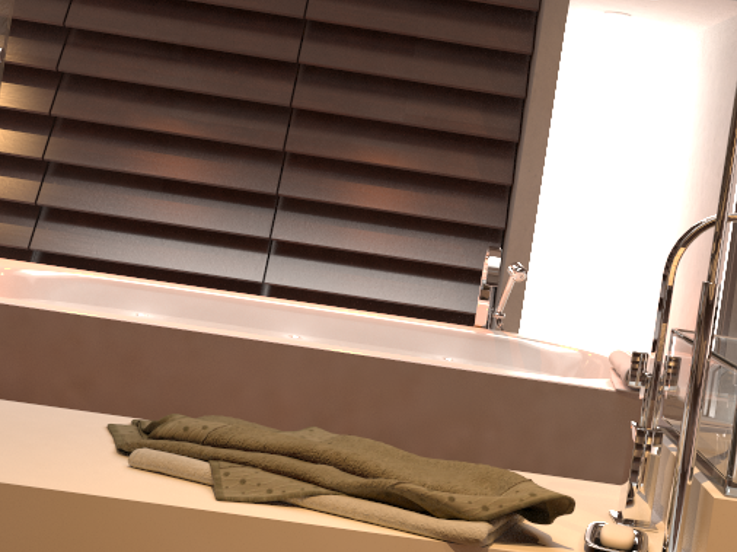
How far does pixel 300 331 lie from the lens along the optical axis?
392cm

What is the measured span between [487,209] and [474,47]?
0.71 metres

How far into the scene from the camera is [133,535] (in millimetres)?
1273

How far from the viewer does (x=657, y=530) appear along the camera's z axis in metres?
1.41

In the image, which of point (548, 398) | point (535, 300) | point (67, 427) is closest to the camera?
point (67, 427)

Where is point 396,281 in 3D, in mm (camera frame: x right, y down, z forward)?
(123, 24, 5569)

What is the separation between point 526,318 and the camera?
5.89m

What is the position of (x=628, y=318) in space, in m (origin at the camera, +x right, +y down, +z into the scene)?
(1.19, 0.20, 5.87)

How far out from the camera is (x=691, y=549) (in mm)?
1318

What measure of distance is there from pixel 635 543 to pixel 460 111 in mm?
4294

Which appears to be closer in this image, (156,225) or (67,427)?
(67,427)

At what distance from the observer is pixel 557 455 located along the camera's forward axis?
3.13 metres

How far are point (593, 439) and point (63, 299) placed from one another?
1.67 m

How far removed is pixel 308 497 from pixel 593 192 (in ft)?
15.4

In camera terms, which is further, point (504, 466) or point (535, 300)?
point (535, 300)

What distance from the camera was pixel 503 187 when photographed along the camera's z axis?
5.57 metres

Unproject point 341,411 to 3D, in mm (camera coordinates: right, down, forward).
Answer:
(-62, 321, 3139)

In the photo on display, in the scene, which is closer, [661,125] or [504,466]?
[504,466]

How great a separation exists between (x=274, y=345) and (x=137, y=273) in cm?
262

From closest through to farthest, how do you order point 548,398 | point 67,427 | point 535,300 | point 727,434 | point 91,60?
point 727,434 < point 67,427 < point 548,398 < point 91,60 < point 535,300

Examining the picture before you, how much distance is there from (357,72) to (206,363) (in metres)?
2.58

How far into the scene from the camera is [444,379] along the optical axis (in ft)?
10.3

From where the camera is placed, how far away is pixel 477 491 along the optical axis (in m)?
1.33
